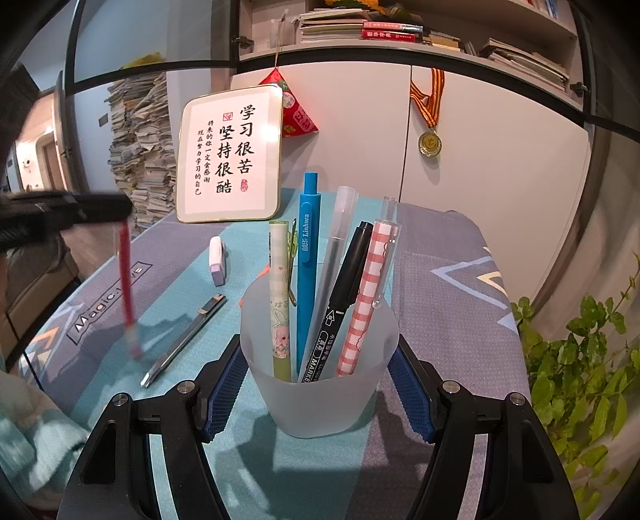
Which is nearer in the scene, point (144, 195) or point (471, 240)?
point (471, 240)

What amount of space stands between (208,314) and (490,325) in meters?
0.289

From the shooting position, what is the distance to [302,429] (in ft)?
0.398

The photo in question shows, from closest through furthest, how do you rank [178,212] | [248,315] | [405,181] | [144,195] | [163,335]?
[248,315] < [163,335] < [178,212] < [405,181] < [144,195]

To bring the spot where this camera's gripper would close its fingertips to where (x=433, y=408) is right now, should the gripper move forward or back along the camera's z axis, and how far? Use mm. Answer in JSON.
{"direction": "back", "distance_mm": 65}

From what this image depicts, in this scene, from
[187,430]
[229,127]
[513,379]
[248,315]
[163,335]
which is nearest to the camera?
[187,430]

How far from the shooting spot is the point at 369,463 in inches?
4.77

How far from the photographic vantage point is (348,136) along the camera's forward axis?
0.554 m

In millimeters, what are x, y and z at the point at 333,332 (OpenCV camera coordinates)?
(8, 32, 129)

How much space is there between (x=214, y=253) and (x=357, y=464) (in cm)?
25.3

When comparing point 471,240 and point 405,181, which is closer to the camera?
point 471,240

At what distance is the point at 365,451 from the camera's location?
0.129 meters

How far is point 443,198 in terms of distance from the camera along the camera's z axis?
0.554m

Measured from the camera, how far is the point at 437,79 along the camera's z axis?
1.240 feet

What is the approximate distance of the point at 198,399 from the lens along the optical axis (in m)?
0.067

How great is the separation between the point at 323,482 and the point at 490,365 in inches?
6.75

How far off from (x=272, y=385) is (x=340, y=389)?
0.028 meters

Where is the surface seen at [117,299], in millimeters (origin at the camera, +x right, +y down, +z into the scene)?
(-256, 33, 236)

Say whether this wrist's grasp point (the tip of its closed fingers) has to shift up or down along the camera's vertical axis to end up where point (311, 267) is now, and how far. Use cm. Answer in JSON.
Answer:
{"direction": "up", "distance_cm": 4.0}

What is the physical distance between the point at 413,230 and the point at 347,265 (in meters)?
0.280

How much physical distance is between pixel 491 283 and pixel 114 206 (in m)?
0.383

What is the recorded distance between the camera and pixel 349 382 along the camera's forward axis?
89 mm

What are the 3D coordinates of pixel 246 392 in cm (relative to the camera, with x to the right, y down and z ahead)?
(-5.4, 9.0, 16.5)

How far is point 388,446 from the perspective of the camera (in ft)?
0.427

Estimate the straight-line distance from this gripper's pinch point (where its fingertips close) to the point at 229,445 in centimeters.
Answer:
10.1

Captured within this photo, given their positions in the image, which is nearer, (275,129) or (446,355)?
(446,355)

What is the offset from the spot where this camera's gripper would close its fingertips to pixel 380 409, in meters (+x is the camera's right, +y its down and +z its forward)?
(0.044, 0.061, 0.025)
